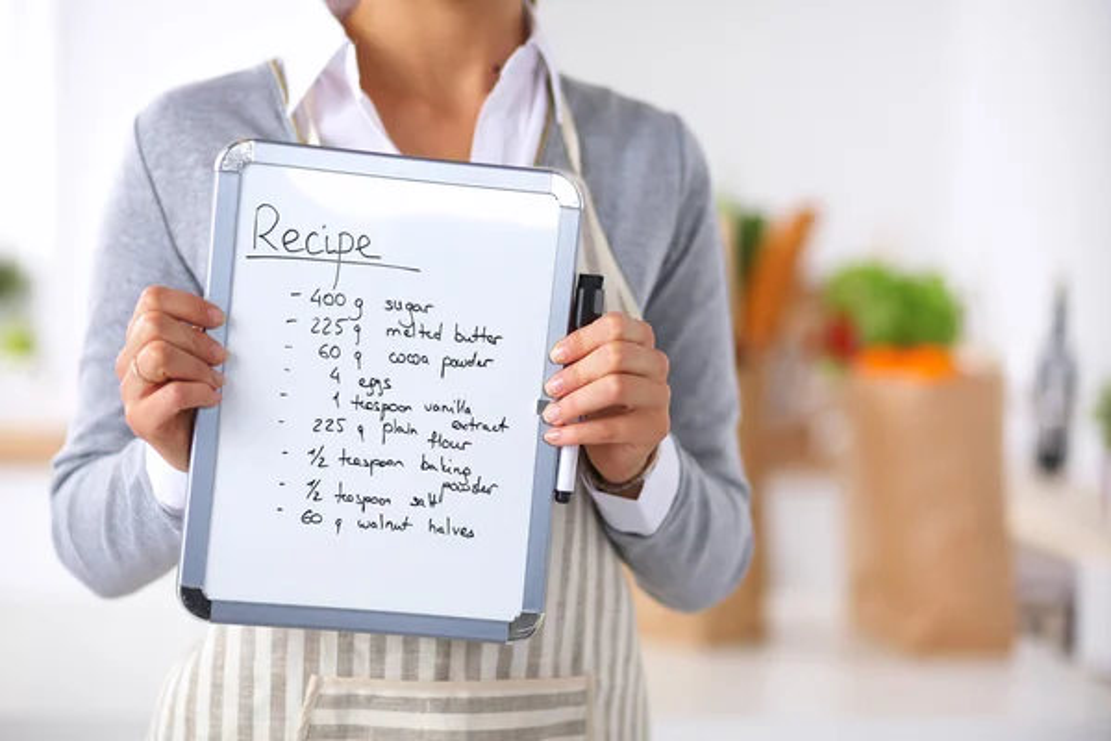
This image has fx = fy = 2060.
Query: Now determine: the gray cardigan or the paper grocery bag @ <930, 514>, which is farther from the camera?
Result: The paper grocery bag.
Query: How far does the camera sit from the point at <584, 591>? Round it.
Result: 5 feet.
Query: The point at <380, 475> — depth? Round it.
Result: 5 feet.
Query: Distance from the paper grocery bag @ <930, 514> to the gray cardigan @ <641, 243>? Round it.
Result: 3 feet.
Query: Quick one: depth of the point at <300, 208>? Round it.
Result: 5 feet.
